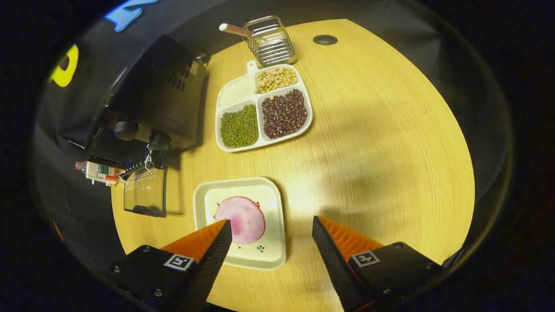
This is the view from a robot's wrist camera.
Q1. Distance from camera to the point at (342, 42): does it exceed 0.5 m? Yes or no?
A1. no

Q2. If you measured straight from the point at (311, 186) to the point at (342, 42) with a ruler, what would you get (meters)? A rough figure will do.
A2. 0.32 m

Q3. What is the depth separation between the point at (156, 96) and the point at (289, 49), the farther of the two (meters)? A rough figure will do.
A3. 0.05 m

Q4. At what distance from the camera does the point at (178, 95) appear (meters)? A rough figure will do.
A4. 0.22 m

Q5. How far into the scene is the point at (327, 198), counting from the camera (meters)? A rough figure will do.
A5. 0.18 m

